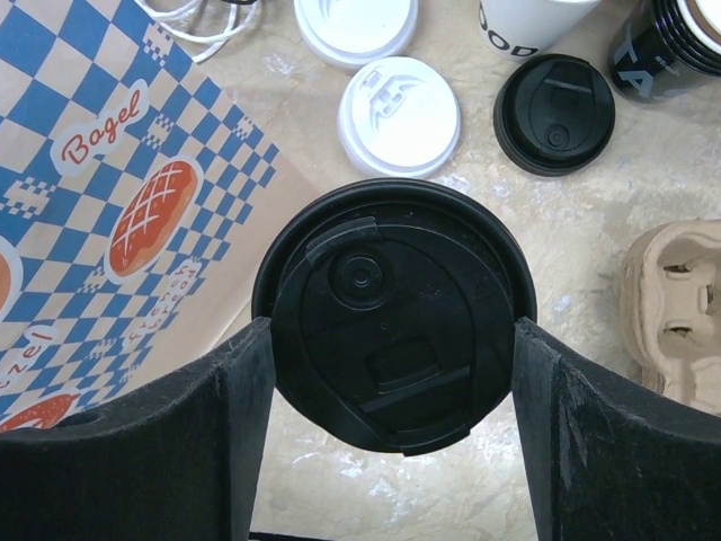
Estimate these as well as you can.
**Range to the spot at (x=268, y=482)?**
14.9 inches.

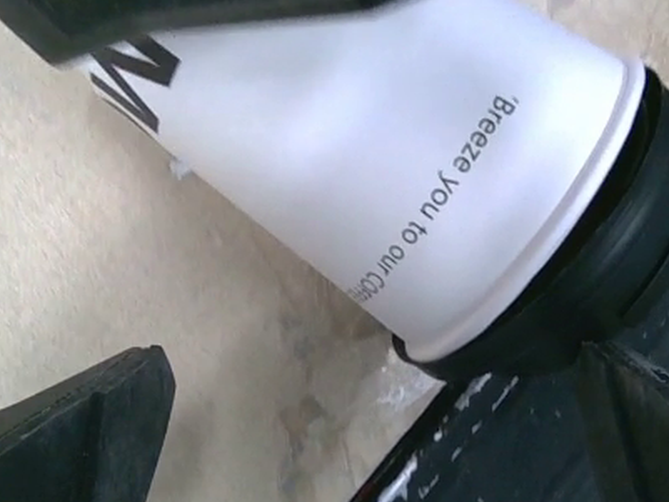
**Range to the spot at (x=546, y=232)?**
5.1 inches.

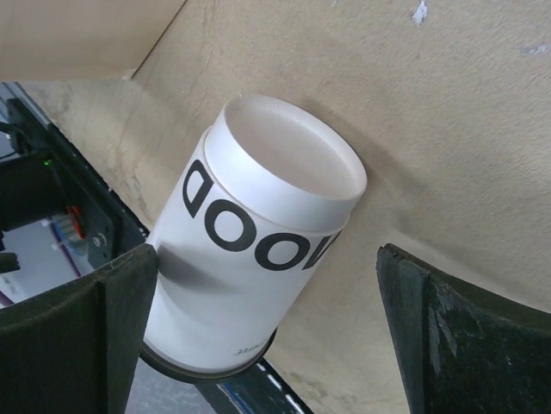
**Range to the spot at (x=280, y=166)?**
4.8 inches.

